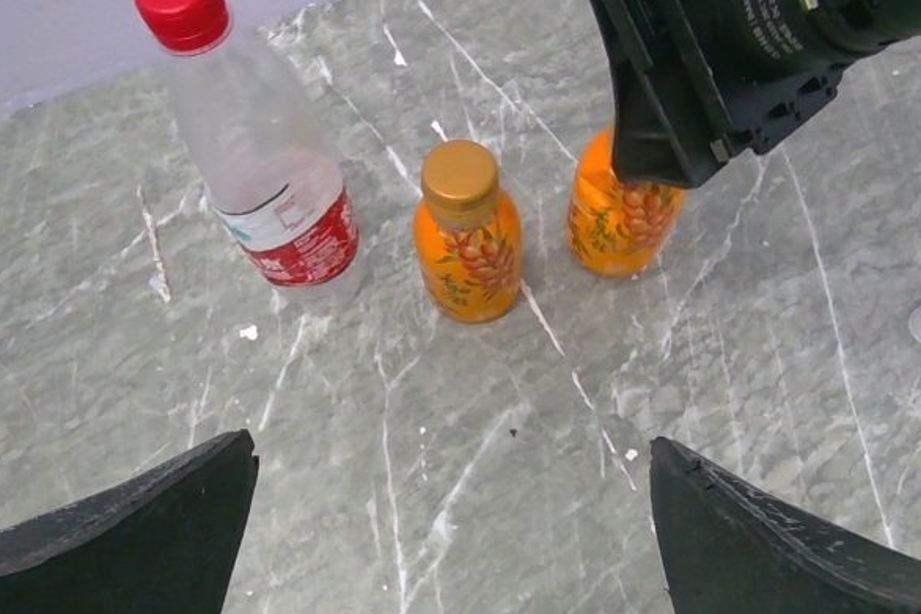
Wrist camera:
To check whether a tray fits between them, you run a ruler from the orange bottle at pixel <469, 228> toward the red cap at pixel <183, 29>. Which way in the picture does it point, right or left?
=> left
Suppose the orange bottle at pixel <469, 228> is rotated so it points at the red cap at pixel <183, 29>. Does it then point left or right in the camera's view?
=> left
